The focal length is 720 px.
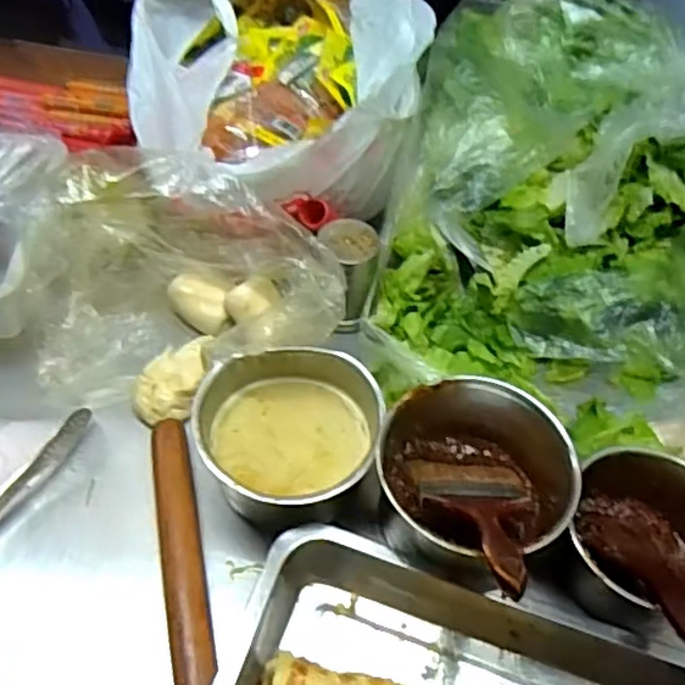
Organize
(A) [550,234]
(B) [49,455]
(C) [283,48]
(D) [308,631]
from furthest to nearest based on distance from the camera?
(C) [283,48], (A) [550,234], (B) [49,455], (D) [308,631]

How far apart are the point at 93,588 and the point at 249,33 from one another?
0.63 meters

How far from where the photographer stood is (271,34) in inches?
33.08

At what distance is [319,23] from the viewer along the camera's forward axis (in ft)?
2.75

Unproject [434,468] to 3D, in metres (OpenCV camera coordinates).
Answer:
(0.079, 0.109, 0.629)

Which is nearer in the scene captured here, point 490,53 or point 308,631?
point 308,631

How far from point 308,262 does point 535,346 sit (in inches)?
9.16

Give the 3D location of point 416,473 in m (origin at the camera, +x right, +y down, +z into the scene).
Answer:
(0.063, 0.112, 0.621)

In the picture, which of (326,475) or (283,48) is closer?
(326,475)

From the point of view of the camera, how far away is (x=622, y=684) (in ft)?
1.85

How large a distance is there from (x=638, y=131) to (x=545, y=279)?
160 mm

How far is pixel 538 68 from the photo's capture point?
773mm

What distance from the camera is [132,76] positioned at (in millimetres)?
778

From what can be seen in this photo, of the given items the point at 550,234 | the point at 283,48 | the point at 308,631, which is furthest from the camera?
the point at 283,48

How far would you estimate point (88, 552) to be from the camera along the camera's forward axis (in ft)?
1.94

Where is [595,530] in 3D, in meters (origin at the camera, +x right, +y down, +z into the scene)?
(0.207, 0.154, 0.599)

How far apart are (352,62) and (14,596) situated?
0.59m

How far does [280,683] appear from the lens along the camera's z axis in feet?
1.63

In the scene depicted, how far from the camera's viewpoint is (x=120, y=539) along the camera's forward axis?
1.966ft

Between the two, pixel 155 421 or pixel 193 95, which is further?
pixel 193 95

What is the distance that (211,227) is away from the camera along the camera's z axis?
71.2 centimetres

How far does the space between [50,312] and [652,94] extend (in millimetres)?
646

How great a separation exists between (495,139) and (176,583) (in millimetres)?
488
